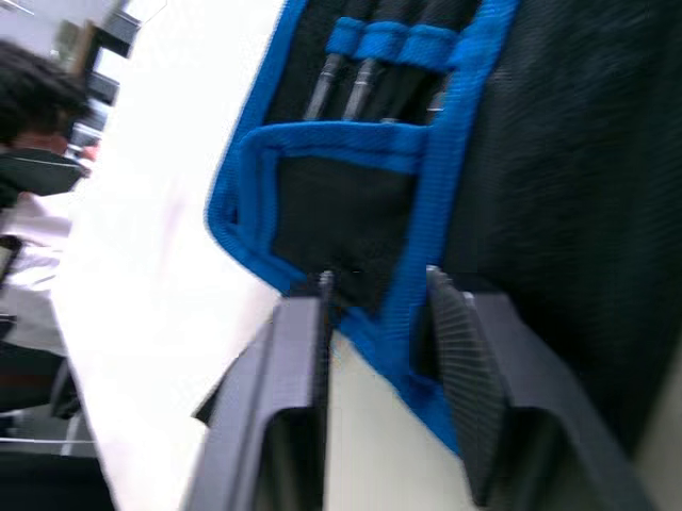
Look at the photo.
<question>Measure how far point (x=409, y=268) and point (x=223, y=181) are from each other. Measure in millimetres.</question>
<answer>102 mm</answer>
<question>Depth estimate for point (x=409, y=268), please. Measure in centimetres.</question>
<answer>10.7 cm</answer>
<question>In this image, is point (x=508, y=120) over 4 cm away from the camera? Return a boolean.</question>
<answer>true</answer>
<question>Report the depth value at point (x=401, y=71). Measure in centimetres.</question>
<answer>12.5 cm</answer>
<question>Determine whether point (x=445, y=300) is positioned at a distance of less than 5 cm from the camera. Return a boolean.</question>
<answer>false</answer>
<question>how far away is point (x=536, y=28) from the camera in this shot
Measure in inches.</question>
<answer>3.5 in</answer>
